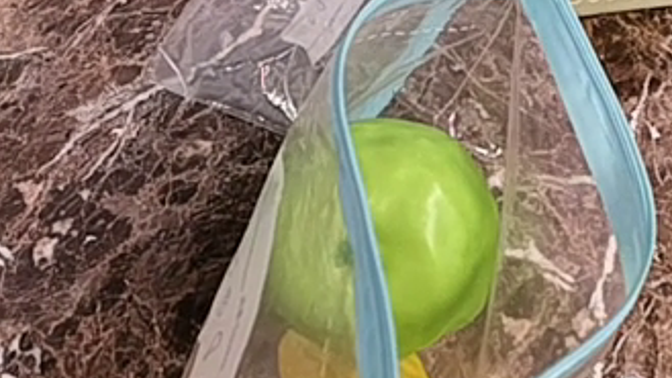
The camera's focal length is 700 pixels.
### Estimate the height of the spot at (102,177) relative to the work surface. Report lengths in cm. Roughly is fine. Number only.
0

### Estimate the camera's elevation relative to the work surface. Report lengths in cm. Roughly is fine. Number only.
29

